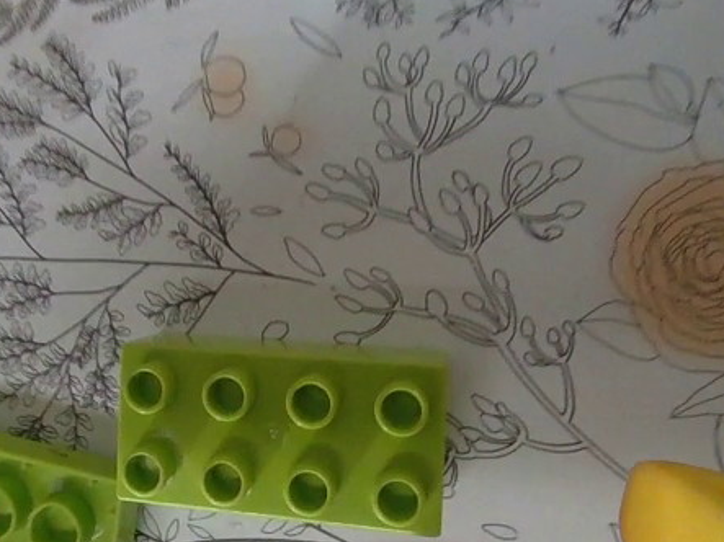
I want to know how far the oblong eight-stud green lego is from the camera.
Answer: Approx. 11.8 cm.
Does the oblong eight-stud green lego measure wider than 2 cm across?
Answer: Yes.
wondering how long the oblong eight-stud green lego is
Answer: Approx. 6.3 cm.
